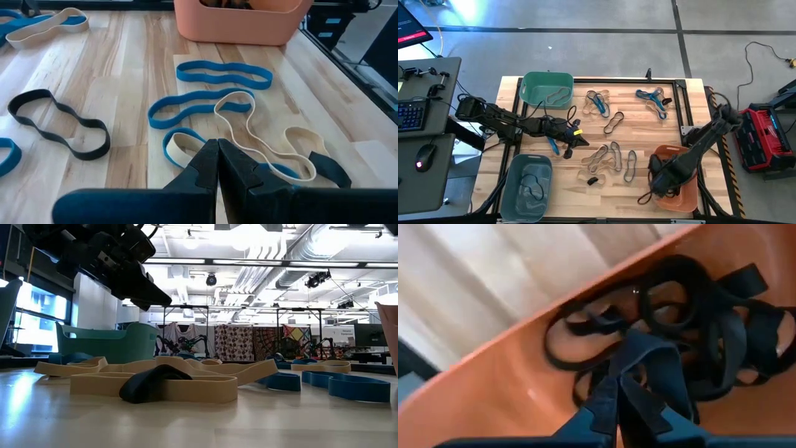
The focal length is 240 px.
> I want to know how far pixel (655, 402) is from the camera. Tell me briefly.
The depth is 7.5 cm.
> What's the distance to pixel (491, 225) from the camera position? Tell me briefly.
Approximately 17.5 cm.
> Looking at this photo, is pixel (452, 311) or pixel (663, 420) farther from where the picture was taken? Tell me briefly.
Pixel (452, 311).
